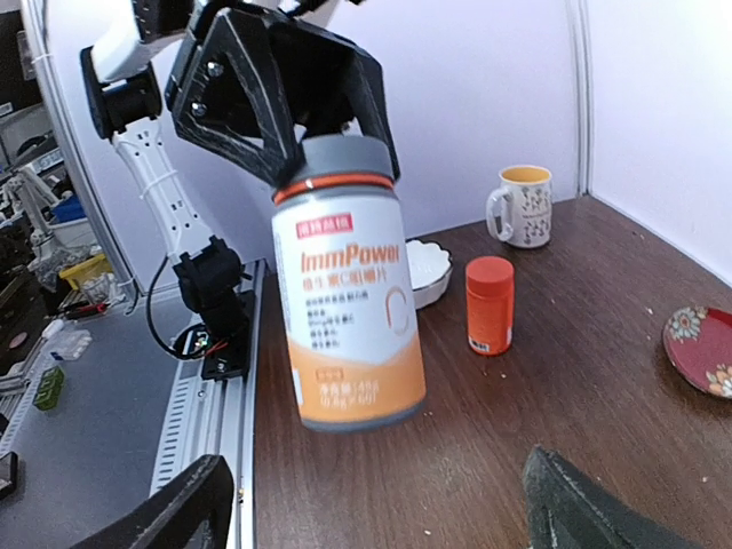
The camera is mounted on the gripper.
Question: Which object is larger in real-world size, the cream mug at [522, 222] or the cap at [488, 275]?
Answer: cream mug

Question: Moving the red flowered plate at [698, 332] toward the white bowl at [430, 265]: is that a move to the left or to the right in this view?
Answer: left

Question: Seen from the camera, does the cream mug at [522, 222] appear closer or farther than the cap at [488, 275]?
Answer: farther

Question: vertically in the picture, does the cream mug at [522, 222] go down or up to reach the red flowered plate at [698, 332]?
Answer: down

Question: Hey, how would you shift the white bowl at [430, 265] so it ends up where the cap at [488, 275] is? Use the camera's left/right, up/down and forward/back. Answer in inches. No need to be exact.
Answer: right by 1 / down by 0 / back by 6

